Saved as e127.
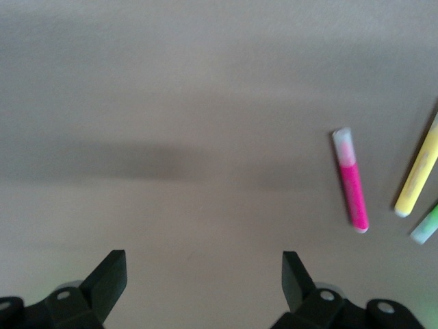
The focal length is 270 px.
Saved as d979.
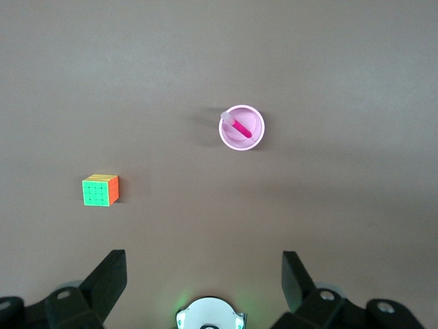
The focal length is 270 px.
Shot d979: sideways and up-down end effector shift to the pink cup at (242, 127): right by 54 mm / up by 111 mm
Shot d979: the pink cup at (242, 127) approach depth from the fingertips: 413 mm
